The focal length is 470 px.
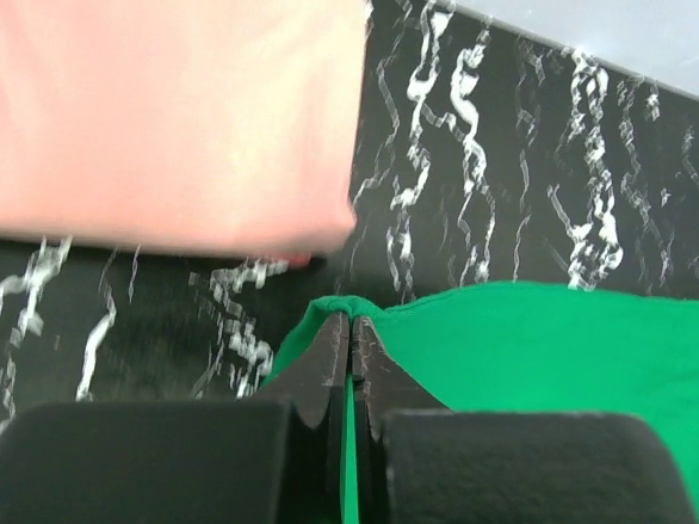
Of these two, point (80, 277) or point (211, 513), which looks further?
point (80, 277)

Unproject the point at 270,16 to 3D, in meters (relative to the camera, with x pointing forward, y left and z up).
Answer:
(0.292, 0.049, 0.153)

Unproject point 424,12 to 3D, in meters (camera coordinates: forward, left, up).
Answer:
(0.410, -0.066, 0.220)

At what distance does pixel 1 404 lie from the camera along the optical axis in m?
0.25

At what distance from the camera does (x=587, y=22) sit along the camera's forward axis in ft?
1.38

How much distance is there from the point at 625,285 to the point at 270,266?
0.30 meters

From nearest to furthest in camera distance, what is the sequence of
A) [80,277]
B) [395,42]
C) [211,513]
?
[211,513]
[80,277]
[395,42]

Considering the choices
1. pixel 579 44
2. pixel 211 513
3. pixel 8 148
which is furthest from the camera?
pixel 579 44

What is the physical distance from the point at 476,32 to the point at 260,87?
24.2 centimetres

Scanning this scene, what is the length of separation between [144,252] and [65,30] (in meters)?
0.13

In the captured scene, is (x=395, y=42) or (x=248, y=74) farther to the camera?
(x=395, y=42)

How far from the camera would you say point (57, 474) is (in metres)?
0.03

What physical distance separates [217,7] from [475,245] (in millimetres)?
241

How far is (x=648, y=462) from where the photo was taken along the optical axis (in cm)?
3.1

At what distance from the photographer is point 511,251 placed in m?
0.37

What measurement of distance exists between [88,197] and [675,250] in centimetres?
47.6

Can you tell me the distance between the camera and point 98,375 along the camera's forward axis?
268 mm

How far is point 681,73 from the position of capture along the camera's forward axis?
46.3 centimetres

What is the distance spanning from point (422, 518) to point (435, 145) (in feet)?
1.22

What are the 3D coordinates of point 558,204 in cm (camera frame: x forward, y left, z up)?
(39.7, -18.1, 4.9)

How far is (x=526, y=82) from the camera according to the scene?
1.390 feet

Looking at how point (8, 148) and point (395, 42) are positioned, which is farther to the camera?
point (395, 42)

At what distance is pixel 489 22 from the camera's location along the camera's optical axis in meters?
0.43
